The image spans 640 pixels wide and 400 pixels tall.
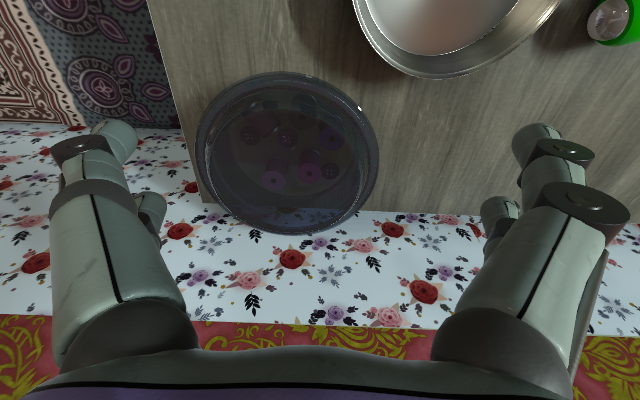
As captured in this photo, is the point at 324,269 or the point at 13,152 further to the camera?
the point at 13,152

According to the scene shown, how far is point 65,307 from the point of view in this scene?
0.149 ft

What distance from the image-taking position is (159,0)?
22.4cm

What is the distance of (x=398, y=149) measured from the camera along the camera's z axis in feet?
1.00

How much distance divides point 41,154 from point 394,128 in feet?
1.89

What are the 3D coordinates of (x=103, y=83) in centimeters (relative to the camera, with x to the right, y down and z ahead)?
(-38.2, -20.5, 48.6)

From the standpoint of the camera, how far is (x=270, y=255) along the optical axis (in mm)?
319

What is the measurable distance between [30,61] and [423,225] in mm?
692

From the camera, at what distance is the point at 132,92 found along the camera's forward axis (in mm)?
493

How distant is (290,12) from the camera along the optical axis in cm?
22.8

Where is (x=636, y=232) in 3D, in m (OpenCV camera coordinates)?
(0.439, 0.045, 0.383)

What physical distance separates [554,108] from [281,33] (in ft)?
0.90

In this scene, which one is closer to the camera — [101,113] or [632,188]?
[632,188]

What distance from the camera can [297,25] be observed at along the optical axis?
23.3 centimetres

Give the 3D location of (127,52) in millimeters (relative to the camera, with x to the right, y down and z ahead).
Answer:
(-318, -244, 456)

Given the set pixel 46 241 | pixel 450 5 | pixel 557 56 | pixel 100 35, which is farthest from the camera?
pixel 100 35

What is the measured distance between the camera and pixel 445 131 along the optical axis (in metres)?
0.29

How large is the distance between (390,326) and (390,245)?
105 millimetres

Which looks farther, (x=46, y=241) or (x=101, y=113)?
(x=101, y=113)

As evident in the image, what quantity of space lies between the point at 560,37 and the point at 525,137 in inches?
8.39

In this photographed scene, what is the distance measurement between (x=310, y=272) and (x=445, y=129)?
0.21m

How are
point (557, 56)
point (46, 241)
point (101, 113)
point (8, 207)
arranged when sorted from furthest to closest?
1. point (101, 113)
2. point (8, 207)
3. point (46, 241)
4. point (557, 56)

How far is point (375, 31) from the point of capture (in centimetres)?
21.5
